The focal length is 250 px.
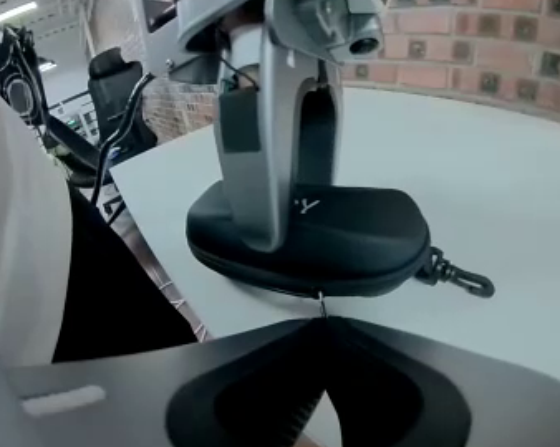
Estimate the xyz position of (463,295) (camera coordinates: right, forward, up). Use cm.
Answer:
(11.2, 13.0, -4.8)

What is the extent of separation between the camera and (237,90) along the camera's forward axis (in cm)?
9.8

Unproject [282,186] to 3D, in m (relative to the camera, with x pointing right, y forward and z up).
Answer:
(0.001, 0.114, 0.017)

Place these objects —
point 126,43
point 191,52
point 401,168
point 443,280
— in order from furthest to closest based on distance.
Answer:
point 126,43 → point 401,168 → point 443,280 → point 191,52

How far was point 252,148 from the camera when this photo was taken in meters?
0.104

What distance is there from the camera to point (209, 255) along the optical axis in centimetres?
15.6

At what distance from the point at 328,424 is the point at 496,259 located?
154 mm

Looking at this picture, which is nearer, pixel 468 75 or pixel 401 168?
pixel 401 168

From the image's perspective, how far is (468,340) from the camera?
110mm

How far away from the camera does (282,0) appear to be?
0.243ft

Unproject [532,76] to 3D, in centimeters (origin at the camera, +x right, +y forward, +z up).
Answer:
(45.9, 27.3, 26.8)

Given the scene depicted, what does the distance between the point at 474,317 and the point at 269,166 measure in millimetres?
143

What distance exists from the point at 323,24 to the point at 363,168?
199mm

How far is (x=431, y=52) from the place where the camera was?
402 mm

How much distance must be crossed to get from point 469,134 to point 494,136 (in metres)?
0.040

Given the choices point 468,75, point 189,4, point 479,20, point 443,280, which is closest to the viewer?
point 189,4

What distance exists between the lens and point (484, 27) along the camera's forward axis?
0.292 meters

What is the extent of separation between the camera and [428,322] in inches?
4.94

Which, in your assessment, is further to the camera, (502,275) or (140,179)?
(140,179)

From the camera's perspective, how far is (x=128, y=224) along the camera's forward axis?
74.46 inches

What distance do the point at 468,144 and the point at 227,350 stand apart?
0.362 metres

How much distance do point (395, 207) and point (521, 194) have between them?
18.0 centimetres

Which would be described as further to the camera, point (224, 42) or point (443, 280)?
point (443, 280)
